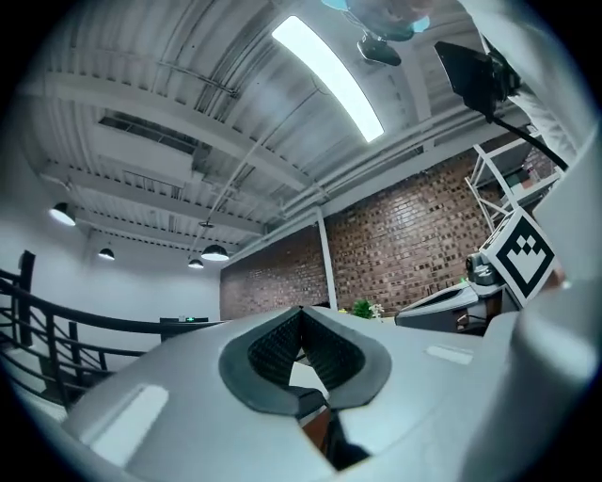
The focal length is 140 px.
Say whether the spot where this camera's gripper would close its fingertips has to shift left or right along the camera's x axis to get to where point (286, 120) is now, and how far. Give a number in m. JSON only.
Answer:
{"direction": "left", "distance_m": 0.177}

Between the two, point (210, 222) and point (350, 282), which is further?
point (210, 222)

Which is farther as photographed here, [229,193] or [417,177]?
[229,193]

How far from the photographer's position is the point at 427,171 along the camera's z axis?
1.402m

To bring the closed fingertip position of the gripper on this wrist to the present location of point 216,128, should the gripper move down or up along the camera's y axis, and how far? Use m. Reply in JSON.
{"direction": "up", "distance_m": 1.219}

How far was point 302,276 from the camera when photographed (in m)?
2.599

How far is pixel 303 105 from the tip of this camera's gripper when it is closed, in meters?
1.882

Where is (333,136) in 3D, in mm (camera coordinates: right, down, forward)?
(435, -1353, 1640)

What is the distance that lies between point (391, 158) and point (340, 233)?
51.50 inches

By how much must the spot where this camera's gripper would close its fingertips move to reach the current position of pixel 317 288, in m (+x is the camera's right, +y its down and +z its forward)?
(0.272, 0.798, 2.199)

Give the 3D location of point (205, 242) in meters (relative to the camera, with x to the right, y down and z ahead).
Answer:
(-3.121, 0.140, 4.152)

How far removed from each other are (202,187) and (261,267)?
7.687 ft

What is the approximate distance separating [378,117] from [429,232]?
5.116ft

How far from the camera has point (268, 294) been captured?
3.224 meters

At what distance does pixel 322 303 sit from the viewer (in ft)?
6.768

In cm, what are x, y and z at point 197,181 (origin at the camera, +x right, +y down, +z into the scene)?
(-140.2, -77.1, 159.7)

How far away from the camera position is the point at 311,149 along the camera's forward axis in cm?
181.1

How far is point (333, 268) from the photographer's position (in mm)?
2164

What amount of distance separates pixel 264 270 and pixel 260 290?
55.6 centimetres

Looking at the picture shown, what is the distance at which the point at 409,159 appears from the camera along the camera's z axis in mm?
1578

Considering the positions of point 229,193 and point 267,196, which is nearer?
point 229,193

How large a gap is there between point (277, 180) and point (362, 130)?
5.291ft

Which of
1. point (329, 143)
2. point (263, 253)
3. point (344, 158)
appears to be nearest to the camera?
point (329, 143)

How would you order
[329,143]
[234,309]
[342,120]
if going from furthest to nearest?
[234,309]
[329,143]
[342,120]

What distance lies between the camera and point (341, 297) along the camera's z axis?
1962 mm

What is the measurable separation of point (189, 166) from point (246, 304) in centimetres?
380.3

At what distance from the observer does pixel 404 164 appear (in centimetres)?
162.4
